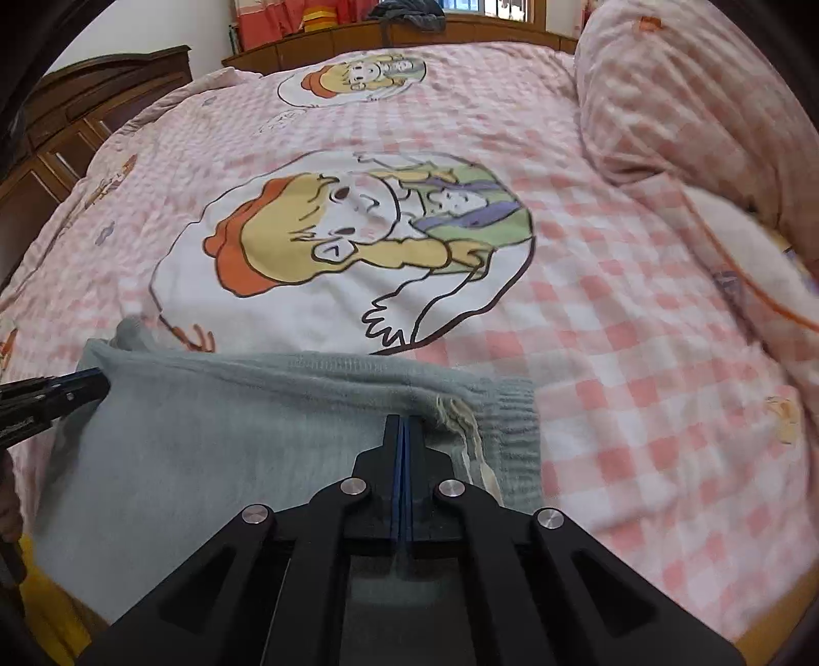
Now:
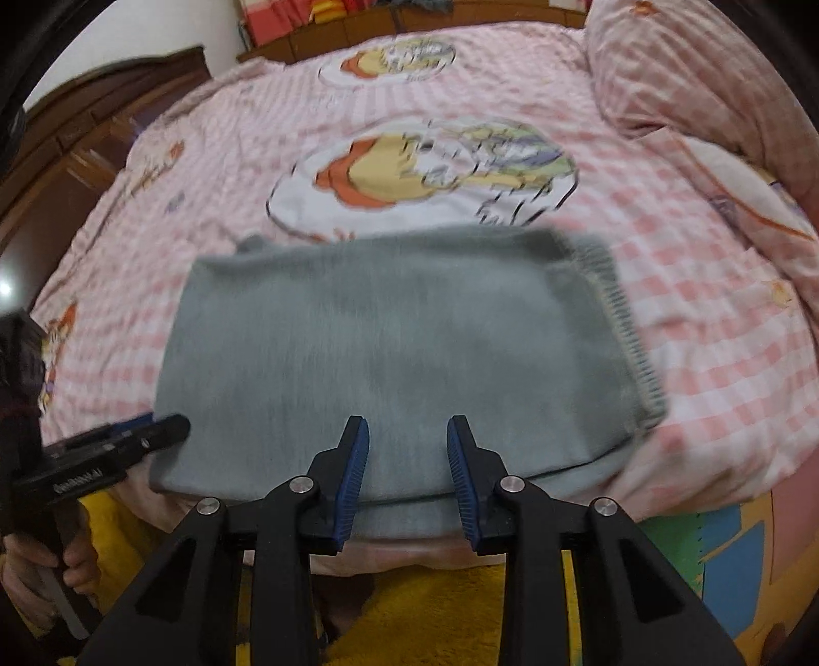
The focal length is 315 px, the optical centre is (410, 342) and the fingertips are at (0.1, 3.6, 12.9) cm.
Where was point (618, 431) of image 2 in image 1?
out of view
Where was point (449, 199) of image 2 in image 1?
[336, 285]
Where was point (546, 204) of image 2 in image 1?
[474, 300]
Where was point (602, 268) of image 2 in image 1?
[517, 443]
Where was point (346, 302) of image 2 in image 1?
[175, 452]
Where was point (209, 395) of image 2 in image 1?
[80, 508]
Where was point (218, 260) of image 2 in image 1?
[96, 346]
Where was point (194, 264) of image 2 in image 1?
[87, 339]
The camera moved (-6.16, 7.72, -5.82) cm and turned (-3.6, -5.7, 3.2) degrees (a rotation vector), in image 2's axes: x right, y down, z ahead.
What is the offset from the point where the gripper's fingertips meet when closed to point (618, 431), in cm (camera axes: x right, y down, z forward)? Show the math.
In image 1: out of view, so can't triangulate
Depth: about 11.1 cm
Right of the camera: about 9.0 cm
Down from the camera: about 3.8 cm
From the fingertips = (right, down, depth) - fingertips = (9.0, 3.8, 11.1) - (0.1, 3.6, 12.9) = (8.9, 0.2, -1.8) cm
Is that point where the fingertips would close? no
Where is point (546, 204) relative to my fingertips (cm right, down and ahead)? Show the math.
In image 1: (474, 300)
Lens distortion: too large to triangulate
Depth: about 22.2 cm
Right of the camera: about 11.1 cm
Down from the camera: about -11.3 cm
From the fingertips = (right, down, depth) - fingertips = (11.1, -11.3, 22.2) - (0.1, 3.6, 12.9) = (11.0, -14.9, 9.3) cm
Is that point where the fingertips would close? no
